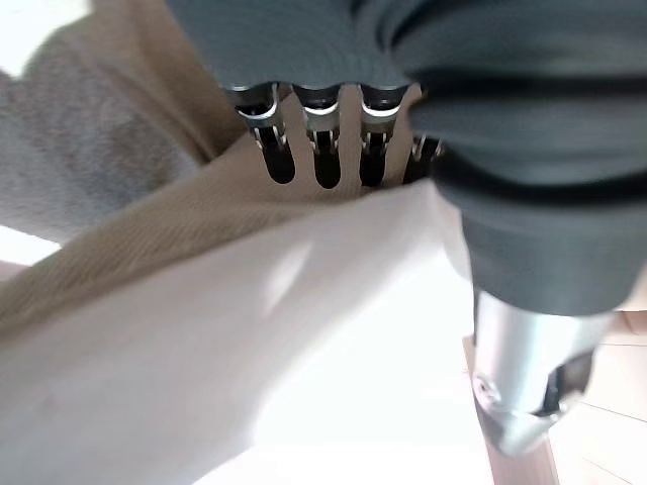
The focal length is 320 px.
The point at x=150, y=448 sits 4.2 in from the camera.
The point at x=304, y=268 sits 4.9 in from the camera.
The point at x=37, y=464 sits 4.0 in from the camera.
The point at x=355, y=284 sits 4.9 in from the camera.
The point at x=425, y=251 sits 5.1 in from the camera.
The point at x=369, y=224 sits 5.1 in from the camera.
